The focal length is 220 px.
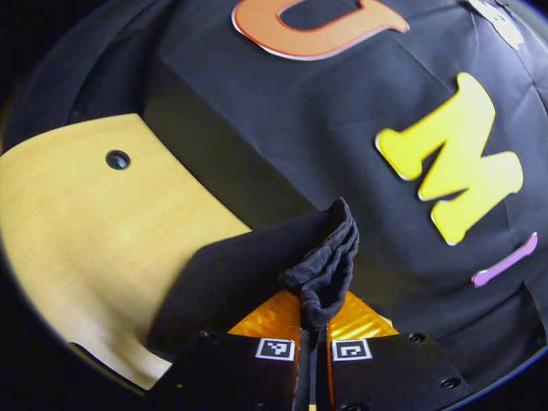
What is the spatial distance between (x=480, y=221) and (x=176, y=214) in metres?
0.69

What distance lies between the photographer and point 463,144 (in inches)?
10.67

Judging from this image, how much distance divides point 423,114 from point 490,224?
38.9 centimetres

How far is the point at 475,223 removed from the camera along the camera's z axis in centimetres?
34.0

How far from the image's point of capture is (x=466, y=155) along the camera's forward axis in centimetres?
27.9

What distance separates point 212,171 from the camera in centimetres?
43.5

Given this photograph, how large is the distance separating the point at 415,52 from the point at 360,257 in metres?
0.51

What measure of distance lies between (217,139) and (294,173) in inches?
6.69

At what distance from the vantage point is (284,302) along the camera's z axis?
10.7cm

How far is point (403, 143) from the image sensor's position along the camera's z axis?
1.020 feet

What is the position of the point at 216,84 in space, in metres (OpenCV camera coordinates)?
(-0.122, -0.249, 0.330)

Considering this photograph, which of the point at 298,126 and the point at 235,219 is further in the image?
the point at 235,219

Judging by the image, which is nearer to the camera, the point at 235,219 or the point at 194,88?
the point at 194,88

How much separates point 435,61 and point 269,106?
0.33 metres

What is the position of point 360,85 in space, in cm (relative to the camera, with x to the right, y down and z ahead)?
(13.2, -22.9, 28.0)

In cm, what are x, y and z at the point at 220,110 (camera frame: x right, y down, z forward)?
(-10.9, -19.7, 35.4)

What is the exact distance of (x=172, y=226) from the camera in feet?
1.20

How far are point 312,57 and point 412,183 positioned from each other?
1.070 feet

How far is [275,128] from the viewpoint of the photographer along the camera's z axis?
1.153 feet

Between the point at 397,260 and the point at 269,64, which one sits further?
the point at 397,260

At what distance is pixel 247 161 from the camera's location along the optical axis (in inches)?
15.67
